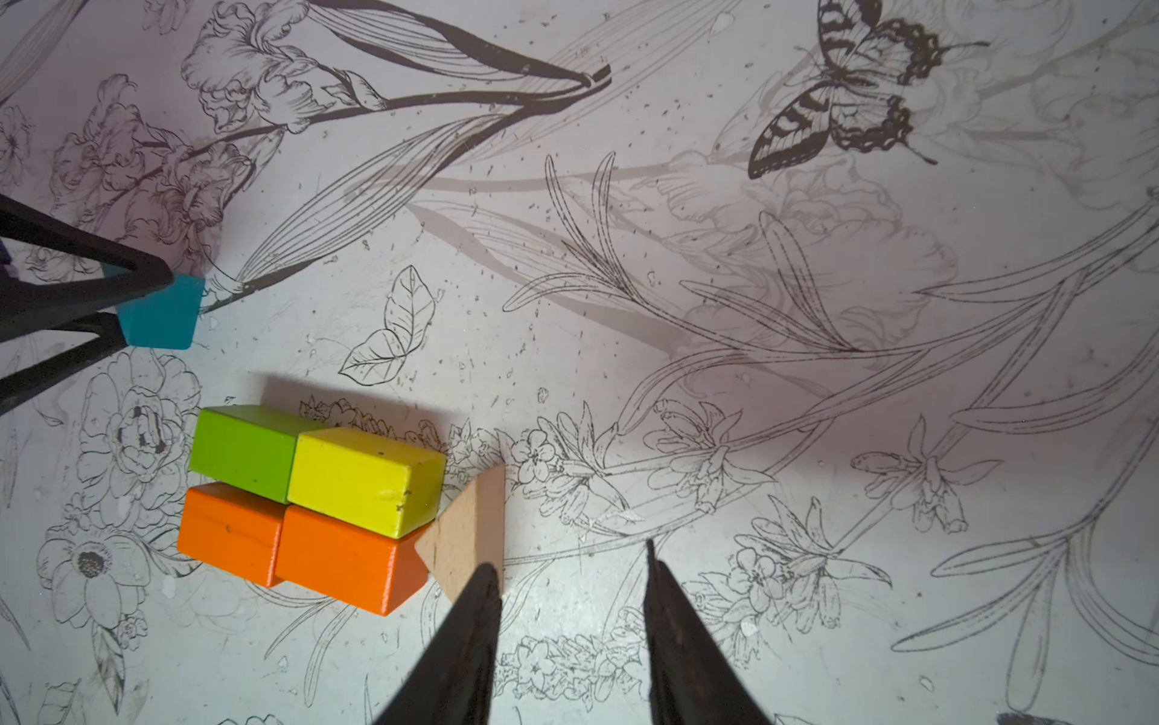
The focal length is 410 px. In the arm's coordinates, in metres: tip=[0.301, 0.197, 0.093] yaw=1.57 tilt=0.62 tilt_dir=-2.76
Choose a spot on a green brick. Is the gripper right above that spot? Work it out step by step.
Green brick: pixel (247, 436)
Spot straight below the gripper: (622, 503)
Gap right in the image: about -0.171 m
Gap up in the image: about 0.024 m
Image right, in the arm's axes = (cos(yaw), sin(yaw)) = (cos(1.57), sin(1.57)) = (0.001, 1.000)
Image up, in the arm's axes = (-sin(yaw), cos(yaw)) = (-1.000, 0.001)
Move = gap right * image right + gap up * image up = -0.171 * (0.001, 1.000) + 0.024 * (-1.000, 0.001) = (-0.024, -0.171) m
Target = tip + move = (0.301, 0.197) + (-0.024, -0.171) = (0.277, 0.026) m
Distance to move = sqrt((-0.024)^2 + (-0.171)^2) = 0.173 m
Lined up (within 0.02 m)? 0.173 >= 0.02, so no
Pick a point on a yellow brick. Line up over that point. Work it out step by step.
Yellow brick: pixel (368, 479)
Spot straight below the gripper: (622, 503)
Gap right in the image: about -0.104 m
Gap up in the image: about 0.009 m
Image right, in the arm's axes = (cos(yaw), sin(yaw)) = (cos(1.57), sin(1.57)) = (0.001, 1.000)
Image up, in the arm's axes = (-sin(yaw), cos(yaw)) = (-1.000, 0.001)
Move = gap right * image right + gap up * image up = -0.104 * (0.001, 1.000) + 0.009 * (-1.000, 0.001) = (-0.009, -0.104) m
Target = tip + move = (0.301, 0.197) + (-0.009, -0.104) = (0.292, 0.093) m
Distance to move = sqrt((-0.009)^2 + (-0.104)^2) = 0.104 m
Lined up already (within 0.02 m)? 0.104 >= 0.02, so no
